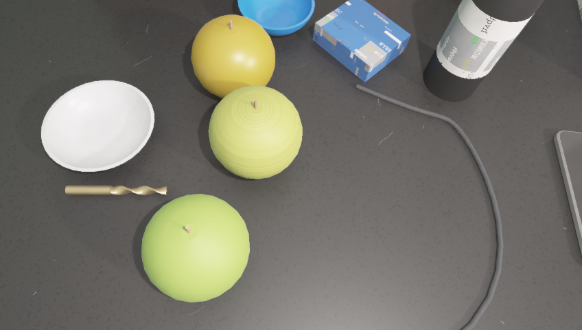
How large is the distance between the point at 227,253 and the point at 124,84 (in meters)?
0.218

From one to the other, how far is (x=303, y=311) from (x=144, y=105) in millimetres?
245

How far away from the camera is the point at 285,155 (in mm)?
340

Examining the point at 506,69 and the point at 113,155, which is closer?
the point at 113,155

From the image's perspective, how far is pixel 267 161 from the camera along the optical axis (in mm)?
334

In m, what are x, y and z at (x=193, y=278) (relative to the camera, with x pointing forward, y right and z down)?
(0.278, -0.067, 0.079)

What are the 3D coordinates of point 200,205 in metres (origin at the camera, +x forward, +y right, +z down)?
(0.296, -0.067, 0.030)

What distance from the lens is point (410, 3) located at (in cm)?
51.3

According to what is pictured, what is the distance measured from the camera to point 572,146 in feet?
1.374

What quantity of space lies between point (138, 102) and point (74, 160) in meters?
0.081

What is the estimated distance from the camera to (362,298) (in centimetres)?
34.2

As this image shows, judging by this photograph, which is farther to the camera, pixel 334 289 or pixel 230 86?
pixel 230 86

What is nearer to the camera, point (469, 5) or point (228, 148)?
point (228, 148)

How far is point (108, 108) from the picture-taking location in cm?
40.5

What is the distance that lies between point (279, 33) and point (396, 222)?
23.9cm

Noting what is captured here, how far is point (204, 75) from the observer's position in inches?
14.93

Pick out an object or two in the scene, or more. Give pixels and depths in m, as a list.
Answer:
- bowl [278,14]: 0.482 m
- box [360,38]: 0.442 m

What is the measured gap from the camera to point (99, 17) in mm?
466
